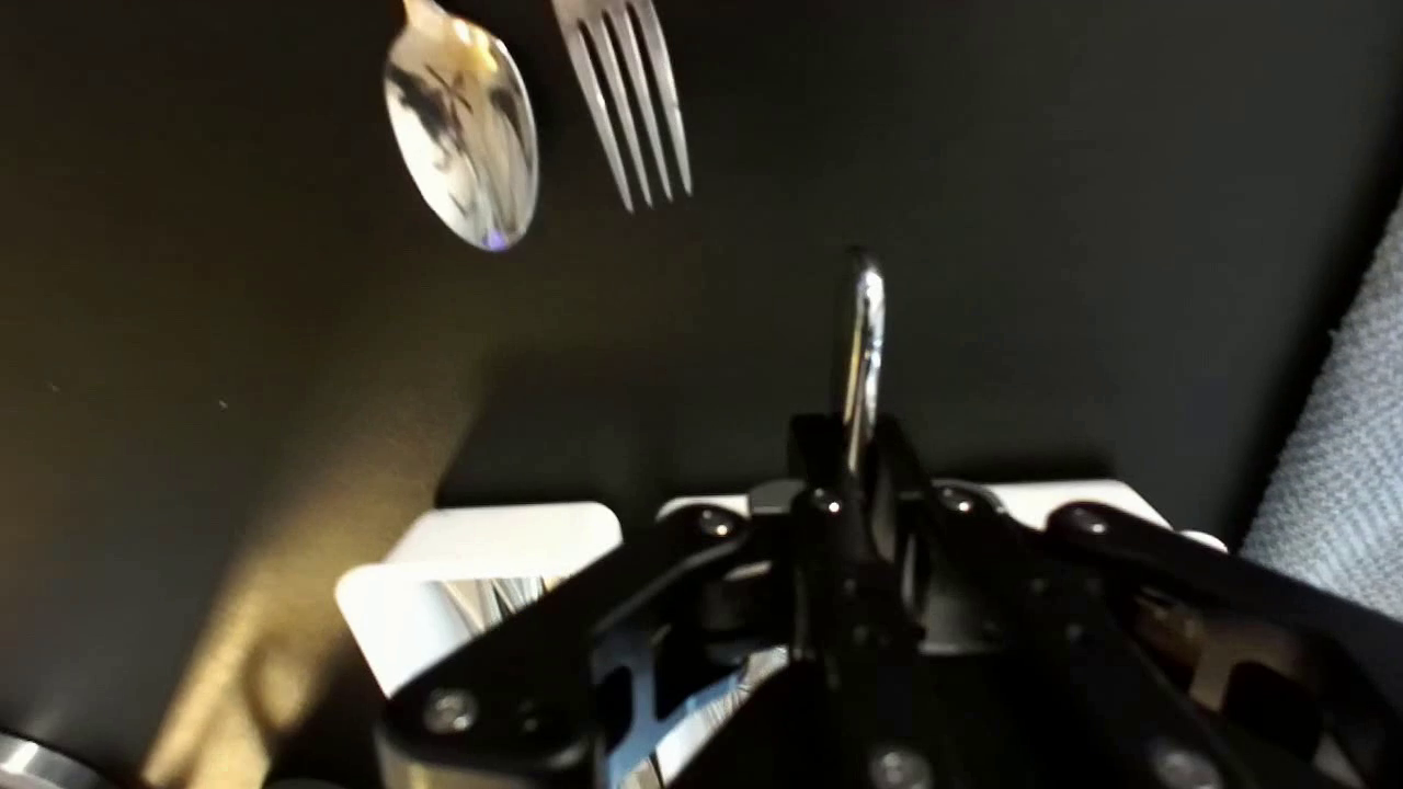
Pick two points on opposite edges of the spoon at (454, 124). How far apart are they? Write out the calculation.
Real size: about 3.6 cm
Edge pixels: (398, 142), (529, 102)
Apparent size = sqrt((529 - 398)^2 + (142 - 102)^2) = 137 px
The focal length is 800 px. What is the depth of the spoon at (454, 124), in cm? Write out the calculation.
Depth = focal length * real size / apparent size = 800 * 3.6 / 137 = 21.0 cm
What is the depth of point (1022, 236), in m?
0.24
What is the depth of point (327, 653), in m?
0.36
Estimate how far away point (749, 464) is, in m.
0.29
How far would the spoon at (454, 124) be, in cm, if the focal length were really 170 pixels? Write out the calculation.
Depth = focal length * real size / apparent size = 170 * 3.6 / 137 = 4.5 cm
